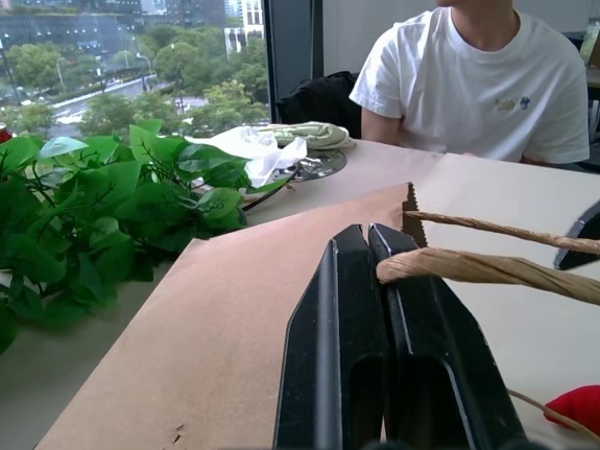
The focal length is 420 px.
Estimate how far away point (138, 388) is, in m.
0.165
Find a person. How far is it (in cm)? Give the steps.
Position in the image: (490, 70)
Endpoints: (362, 66), (584, 66)
Size in pixels = 584 - 362 = 222 px
Physical size ≈ 46.1 cm
Depth = focal length * physical size / size in pixels = 420 * 46.1 / 222 = 87.2 cm
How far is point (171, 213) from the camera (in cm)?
41.3
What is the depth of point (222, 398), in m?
0.146
